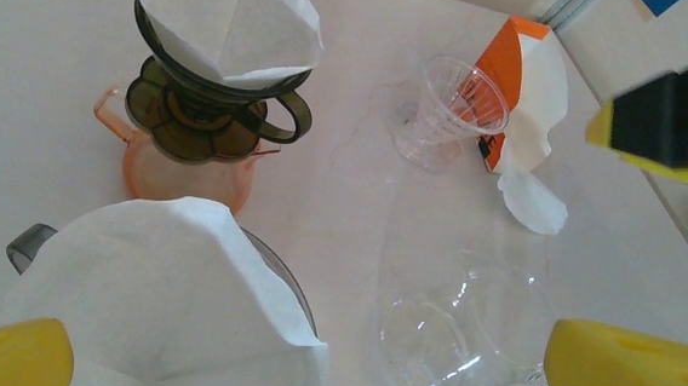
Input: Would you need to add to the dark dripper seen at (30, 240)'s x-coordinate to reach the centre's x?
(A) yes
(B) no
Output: (A)
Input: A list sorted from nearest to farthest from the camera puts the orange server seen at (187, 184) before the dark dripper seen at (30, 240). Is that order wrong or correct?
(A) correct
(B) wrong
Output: (B)
